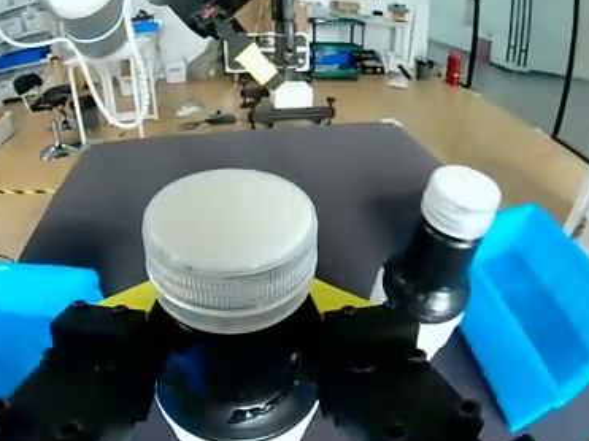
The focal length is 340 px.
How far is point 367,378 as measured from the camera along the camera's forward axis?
0.07 metres

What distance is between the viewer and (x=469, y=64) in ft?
12.29

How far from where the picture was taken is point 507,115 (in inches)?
123.19

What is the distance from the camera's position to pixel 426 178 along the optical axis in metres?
0.55

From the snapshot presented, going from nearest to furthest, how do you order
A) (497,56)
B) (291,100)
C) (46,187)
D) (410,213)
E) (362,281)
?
(362,281) → (410,213) → (46,187) → (291,100) → (497,56)

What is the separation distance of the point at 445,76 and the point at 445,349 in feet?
15.47

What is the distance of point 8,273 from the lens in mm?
229

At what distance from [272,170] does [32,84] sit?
246.1cm

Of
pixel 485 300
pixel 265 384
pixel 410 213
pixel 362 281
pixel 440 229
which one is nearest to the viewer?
pixel 265 384

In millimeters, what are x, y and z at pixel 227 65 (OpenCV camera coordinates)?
(-749, -1776, 3523)

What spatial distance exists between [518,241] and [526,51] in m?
3.87

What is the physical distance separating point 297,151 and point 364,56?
4.00m

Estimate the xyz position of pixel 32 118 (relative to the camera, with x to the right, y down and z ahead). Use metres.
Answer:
(-2.756, -0.977, 2.636)

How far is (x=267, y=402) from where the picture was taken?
83 millimetres

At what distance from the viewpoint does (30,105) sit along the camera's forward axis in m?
1.83

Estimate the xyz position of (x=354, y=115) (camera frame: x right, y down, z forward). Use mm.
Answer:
(555, -924, 2872)

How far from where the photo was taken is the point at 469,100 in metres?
3.41

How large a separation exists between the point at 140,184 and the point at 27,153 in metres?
2.50

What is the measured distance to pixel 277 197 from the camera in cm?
8.7

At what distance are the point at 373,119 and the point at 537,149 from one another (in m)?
1.64

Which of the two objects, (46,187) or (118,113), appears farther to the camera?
(118,113)

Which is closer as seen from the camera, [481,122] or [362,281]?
[362,281]

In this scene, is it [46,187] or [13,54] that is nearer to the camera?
[46,187]
